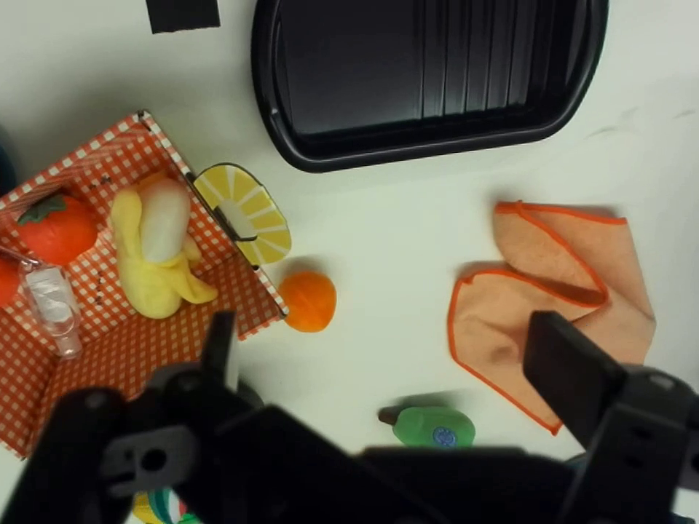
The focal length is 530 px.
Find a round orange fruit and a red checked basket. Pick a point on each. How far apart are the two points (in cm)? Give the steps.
Round orange fruit: pixel (308, 301), depth: about 46.7 cm
Red checked basket: pixel (119, 364), depth: about 45.2 cm
Gap across the image: about 16.9 cm
Depth gap = 46.7 - 45.2 = 1.5 cm
Straight-line distance = sqrt(gap across the image^2 + depth gap^2) = sqrt(16.9^2 + 1.5^2) = 17.0 cm
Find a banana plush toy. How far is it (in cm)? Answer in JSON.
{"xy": [156, 268], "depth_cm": 40.1}
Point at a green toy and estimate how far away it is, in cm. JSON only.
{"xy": [433, 426], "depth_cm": 55.3}
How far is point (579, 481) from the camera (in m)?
0.078
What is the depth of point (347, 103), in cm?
41.9
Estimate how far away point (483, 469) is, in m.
0.092
